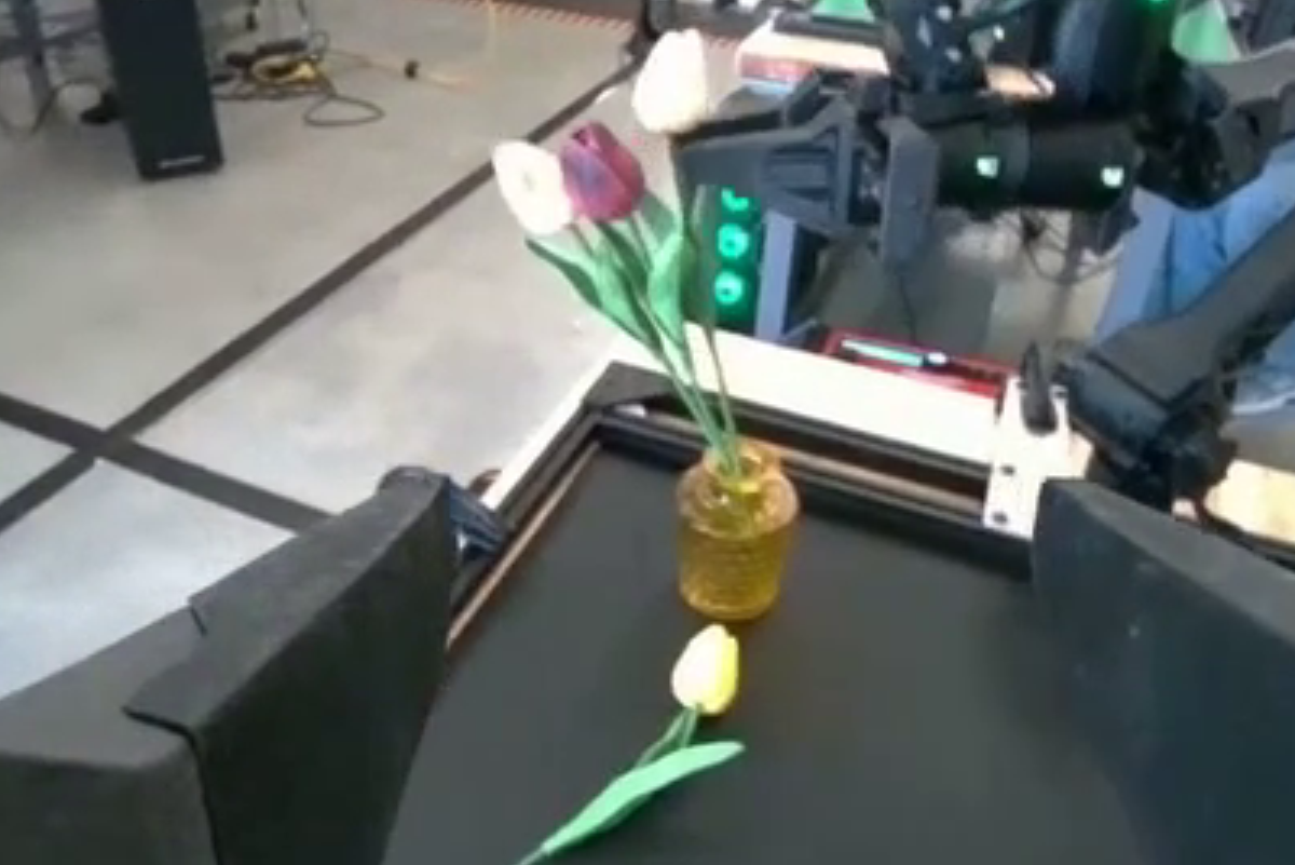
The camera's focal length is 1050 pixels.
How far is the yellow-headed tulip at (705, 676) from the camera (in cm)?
56.2
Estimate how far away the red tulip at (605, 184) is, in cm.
46.2
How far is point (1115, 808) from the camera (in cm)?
54.1
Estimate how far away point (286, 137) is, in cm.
346.6
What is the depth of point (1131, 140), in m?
0.481
